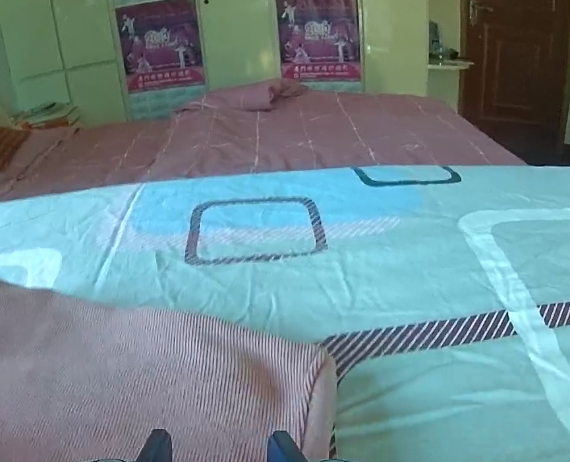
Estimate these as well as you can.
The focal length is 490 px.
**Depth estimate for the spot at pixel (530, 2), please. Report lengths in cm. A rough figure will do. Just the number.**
258

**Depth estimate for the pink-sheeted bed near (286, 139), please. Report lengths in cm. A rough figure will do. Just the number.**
137

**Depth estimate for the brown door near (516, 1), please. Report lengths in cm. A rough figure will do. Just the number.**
258

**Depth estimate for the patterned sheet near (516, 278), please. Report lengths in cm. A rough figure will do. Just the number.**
32

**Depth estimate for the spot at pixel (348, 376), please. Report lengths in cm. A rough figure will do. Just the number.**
25

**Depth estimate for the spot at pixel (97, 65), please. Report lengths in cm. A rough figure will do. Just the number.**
224

